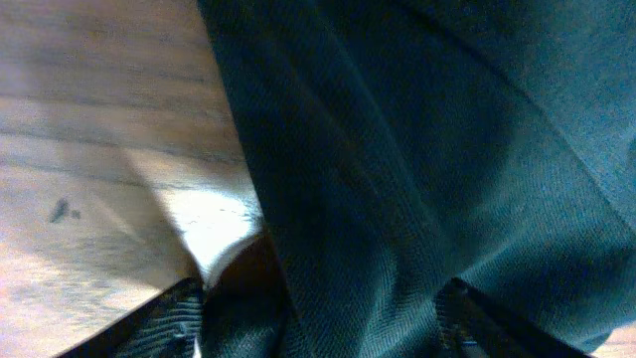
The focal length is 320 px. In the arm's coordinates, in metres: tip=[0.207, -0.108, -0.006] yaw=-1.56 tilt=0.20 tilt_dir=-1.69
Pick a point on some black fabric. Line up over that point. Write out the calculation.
Black fabric: pixel (433, 113)
Spot straight below the gripper: (317, 293)
Gap right in the image ≈ 0.032 m
Gap up in the image ≈ 0.052 m
Image right, in the arm's axes = (cos(yaw), sin(yaw)) = (cos(-1.56), sin(-1.56)) = (0.011, -1.000)
Image up, in the arm's axes = (-sin(yaw), cos(yaw)) = (1.000, 0.011)
Move = gap right × image right + gap up × image up = 0.032 × (0.011, -1.000) + 0.052 × (1.000, 0.011) = (0.052, -0.031) m
Target = tip + move = (0.207, -0.108) + (0.052, -0.031) = (0.259, -0.139) m
Length of the move = √(0.052² + (-0.031)²) = 0.061 m
Already lined up (within 0.02 m)? 0.061 ≥ 0.02, so no
